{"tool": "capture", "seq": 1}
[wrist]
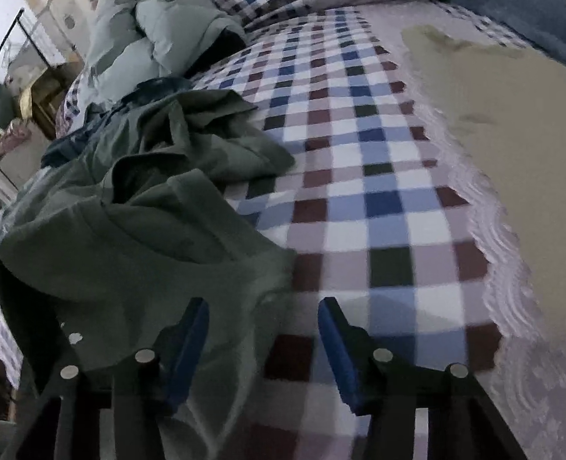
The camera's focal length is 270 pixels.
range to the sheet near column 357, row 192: 0.178 m
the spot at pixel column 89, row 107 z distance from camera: 0.486 m
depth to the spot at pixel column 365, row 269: 0.139 m
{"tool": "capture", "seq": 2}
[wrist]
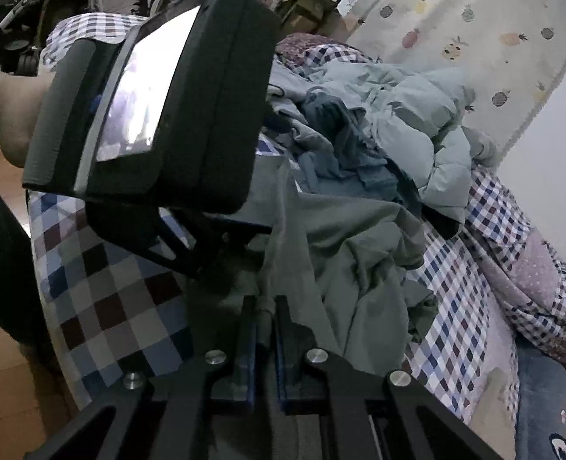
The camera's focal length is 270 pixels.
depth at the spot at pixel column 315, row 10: 1.169 m
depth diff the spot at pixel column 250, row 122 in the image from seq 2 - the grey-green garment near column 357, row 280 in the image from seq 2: -0.158 m
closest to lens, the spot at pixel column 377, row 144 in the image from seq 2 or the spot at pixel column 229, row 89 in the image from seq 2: the spot at pixel column 229, row 89 in the image from seq 2
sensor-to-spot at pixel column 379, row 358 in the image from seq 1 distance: 0.074 m
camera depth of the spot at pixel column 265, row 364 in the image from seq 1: 0.124 m
